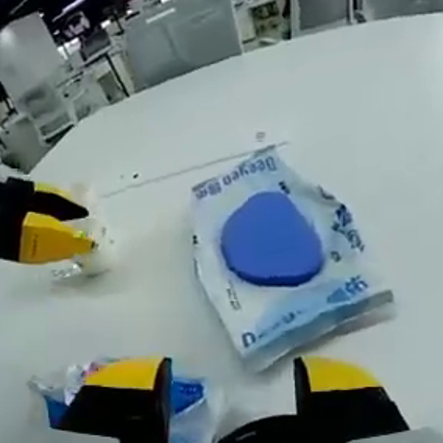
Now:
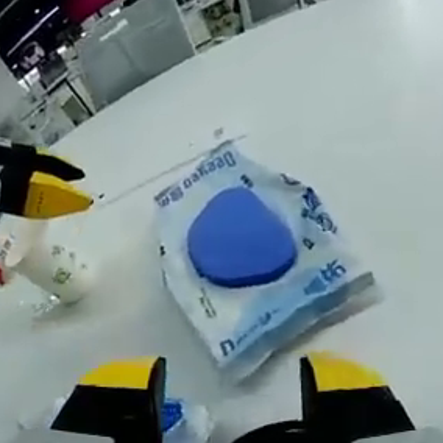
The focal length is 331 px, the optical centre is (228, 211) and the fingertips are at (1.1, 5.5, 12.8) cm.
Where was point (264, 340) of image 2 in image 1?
[285, 338]
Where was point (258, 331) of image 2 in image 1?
[280, 329]
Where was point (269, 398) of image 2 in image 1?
[284, 389]
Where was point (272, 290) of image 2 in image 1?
[296, 294]
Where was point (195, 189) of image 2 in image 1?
[234, 187]
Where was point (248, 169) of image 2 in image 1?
[287, 176]
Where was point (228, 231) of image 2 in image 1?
[261, 232]
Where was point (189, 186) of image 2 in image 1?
[228, 183]
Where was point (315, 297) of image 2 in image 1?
[338, 305]
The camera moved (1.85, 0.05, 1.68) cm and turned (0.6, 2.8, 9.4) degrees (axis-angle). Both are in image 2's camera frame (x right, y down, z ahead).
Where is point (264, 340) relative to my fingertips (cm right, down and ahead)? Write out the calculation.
Match in image 1: (285, 338)
Lens distortion: too large to triangulate
Depth ≈ 17.7 cm
Right of the camera ≈ 2.0 cm
Down from the camera ≈ 7.3 cm
Offset = (right, down, depth) - fingertips = (2.0, 7.3, 17.7) - (1.1, 5.5, 12.8) = (0.9, 1.8, 4.9) cm
Between the fingers? no
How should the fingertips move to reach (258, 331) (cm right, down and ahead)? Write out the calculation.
Match in image 1: (280, 329)
Lens distortion: too large to triangulate
Depth ≈ 18.2 cm
Right of the camera ≈ 1.7 cm
Down from the camera ≈ 6.9 cm
Offset = (right, down, depth) - fingertips = (1.7, 6.9, 18.2) - (1.1, 5.5, 12.8) = (0.6, 1.4, 5.4) cm
Between the fingers? no
